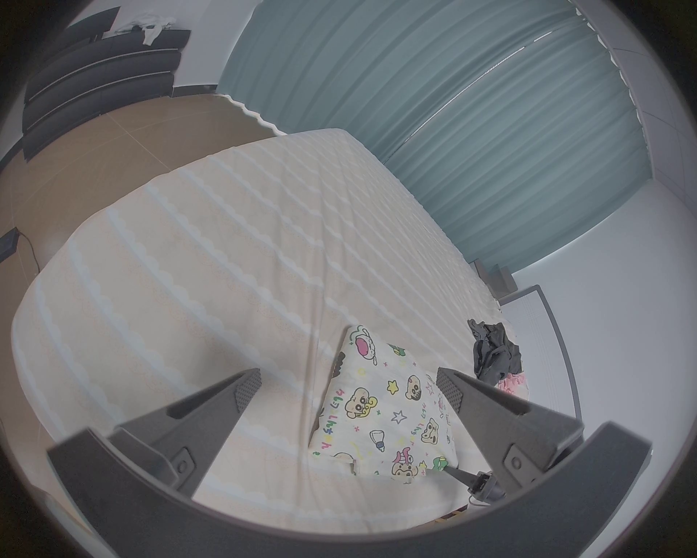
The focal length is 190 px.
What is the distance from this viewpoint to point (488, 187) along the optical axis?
3.844 ft

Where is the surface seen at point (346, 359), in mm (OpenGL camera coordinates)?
(-3, -119, -266)

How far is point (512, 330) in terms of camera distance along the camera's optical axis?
113.4cm

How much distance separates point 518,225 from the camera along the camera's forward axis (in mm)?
1272

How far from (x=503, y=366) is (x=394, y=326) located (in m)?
0.595

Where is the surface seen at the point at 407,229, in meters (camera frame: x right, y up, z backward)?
(0.246, 0.209, -0.756)

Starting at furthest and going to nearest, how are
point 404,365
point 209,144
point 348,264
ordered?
point 209,144 > point 348,264 > point 404,365

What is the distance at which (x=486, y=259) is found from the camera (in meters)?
1.671

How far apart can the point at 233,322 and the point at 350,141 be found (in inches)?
41.33

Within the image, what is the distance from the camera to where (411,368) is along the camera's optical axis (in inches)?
12.36

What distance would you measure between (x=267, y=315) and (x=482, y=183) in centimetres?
166.7

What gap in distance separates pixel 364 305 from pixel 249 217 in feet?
0.915

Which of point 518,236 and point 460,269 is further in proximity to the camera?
point 518,236

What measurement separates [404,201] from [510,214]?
112.5 centimetres

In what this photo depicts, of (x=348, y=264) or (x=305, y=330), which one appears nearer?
(x=305, y=330)

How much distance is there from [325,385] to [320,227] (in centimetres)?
31.1

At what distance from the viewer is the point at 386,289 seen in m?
0.457

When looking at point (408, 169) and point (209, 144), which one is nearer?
point (209, 144)

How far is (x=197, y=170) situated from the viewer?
26.7 cm

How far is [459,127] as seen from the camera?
0.953m

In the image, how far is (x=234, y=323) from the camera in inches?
8.45

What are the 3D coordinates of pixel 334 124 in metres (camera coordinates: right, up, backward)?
(-0.103, 1.170, -1.180)

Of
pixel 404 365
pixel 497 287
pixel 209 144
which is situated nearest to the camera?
pixel 404 365
